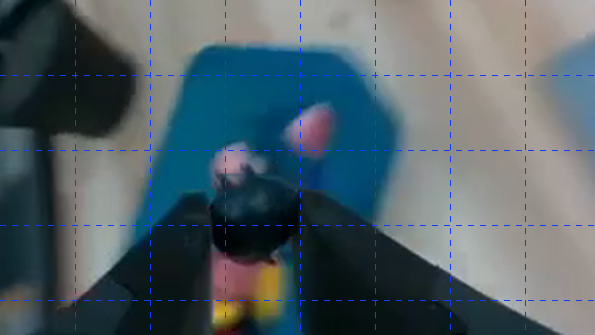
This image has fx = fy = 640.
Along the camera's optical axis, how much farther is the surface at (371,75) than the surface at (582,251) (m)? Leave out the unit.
0.094

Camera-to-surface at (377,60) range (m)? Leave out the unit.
0.407

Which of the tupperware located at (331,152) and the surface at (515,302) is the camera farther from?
tupperware located at (331,152)

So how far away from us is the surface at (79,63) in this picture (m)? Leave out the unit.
0.483

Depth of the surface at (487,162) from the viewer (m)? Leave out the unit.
0.348

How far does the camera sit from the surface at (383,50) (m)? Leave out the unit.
0.407

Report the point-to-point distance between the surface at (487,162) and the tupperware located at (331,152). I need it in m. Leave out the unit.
0.080

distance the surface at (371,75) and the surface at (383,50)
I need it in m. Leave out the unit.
0.018

